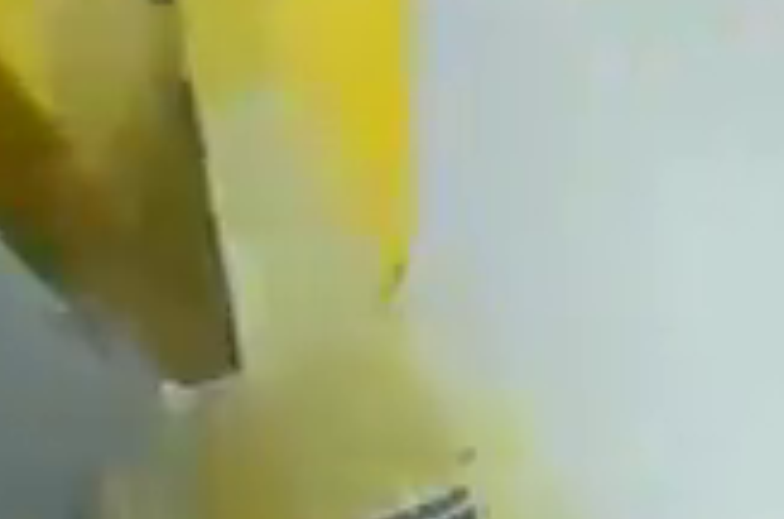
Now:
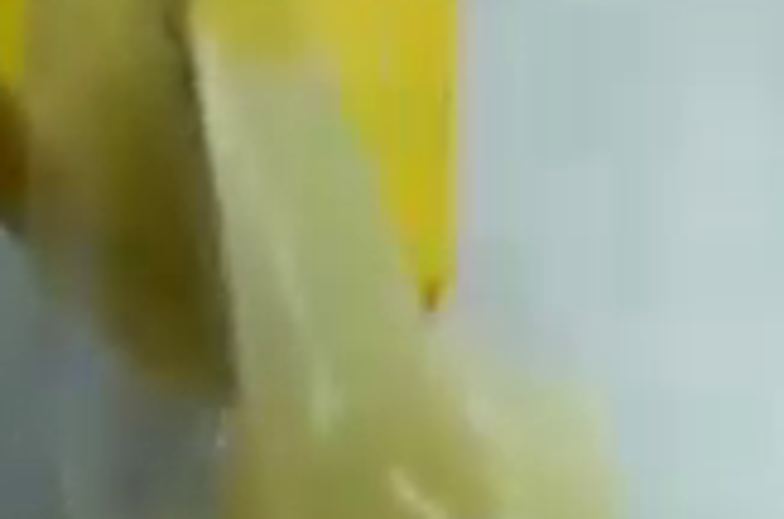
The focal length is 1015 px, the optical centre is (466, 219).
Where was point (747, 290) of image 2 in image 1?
[709, 358]
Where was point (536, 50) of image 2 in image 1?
[503, 119]
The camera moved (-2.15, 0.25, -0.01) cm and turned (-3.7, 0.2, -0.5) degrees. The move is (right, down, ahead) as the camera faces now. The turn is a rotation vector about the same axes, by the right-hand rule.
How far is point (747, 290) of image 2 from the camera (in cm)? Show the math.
Same point in image 1: (709, 358)
Lens distortion: too large to triangulate
Depth by eye ≈ 47.1 cm
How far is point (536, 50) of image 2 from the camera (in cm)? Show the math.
Same point in image 1: (503, 119)
Lens distortion: small
Without the rotation = (503, 119) rotated by (3.7, -0.2, 0.5) degrees = (501, 53)
Parallax in x = 501 - 536 = -35 px
Pixels from centre = 501 - 466 = 35 px
Depth = (focal length × move right - pixels from centre × move ahead) / parallax = (1015 × (-2.15) - 35 × (-0.01)) / (-35) = (-2182.25 - (-0.35)) / (-35) = -2181.9 / (-35) = 62.3 cm
